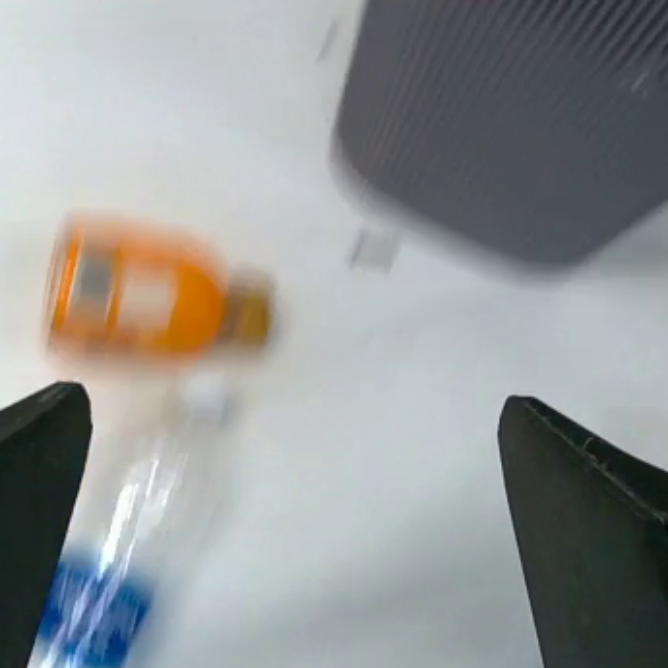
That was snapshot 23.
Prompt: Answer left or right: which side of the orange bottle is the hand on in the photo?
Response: Right

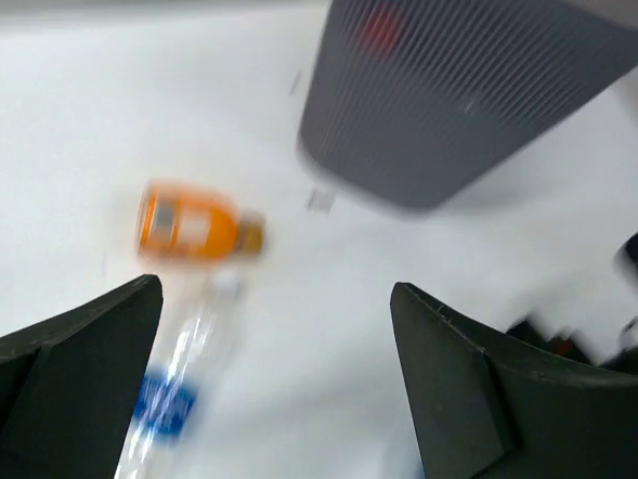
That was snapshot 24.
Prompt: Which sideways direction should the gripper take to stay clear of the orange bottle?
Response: Right

